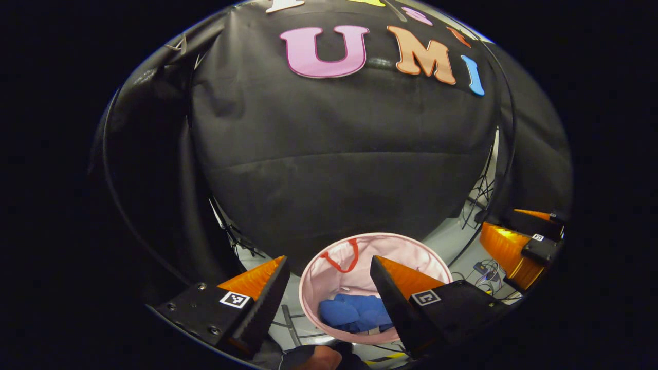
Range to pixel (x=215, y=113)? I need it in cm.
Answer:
37.5
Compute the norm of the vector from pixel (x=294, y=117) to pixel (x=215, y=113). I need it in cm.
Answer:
26.6
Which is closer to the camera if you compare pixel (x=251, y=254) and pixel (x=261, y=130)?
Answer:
pixel (x=261, y=130)
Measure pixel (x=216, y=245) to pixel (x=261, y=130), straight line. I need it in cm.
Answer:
48.5
